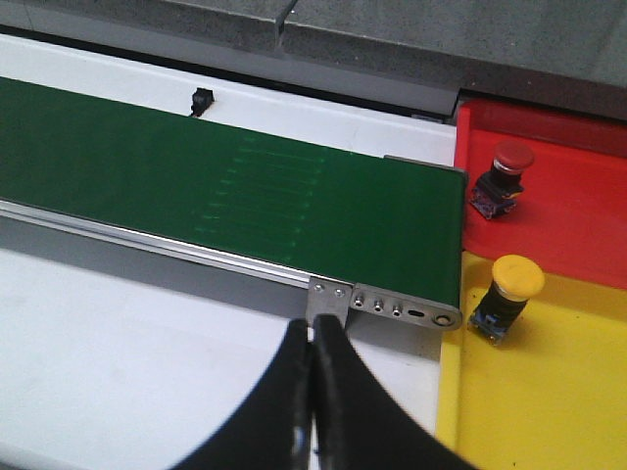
1. Which has the larger depth value, the red button near (x=502, y=173) or the yellow tray near (x=549, y=401)?
the red button
2. Out of the yellow button near (x=510, y=294) and the red tray near (x=573, y=220), which one is the farther away?
the red tray
3. does the surface at (x=544, y=164) sit further than 10 inches away from the lens
yes
4. How far away does the surface at (x=355, y=149) sit from the point where this was shot? A rough figure will do.
22 inches
5. which one is more distant the surface at (x=342, y=230) or the surface at (x=595, y=60)
the surface at (x=595, y=60)
6. How far is the surface at (x=105, y=230) from where the picture was taken? A rough figure will do.
15 inches
